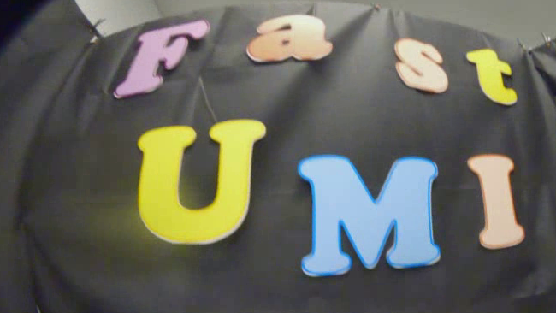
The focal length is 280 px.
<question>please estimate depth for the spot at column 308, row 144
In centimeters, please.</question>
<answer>Maybe 68.3 centimeters.</answer>
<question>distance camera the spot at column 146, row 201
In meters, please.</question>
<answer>Roughly 0.623 meters.</answer>
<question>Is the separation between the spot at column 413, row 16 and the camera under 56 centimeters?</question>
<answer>No.</answer>
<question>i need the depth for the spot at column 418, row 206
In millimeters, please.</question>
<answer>It's roughly 610 millimeters from the lens.</answer>
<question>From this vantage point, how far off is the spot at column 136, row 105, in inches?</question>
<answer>About 29.4 inches from the camera.</answer>
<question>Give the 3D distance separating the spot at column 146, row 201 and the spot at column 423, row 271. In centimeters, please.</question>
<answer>Looks like 72.2 centimeters.</answer>
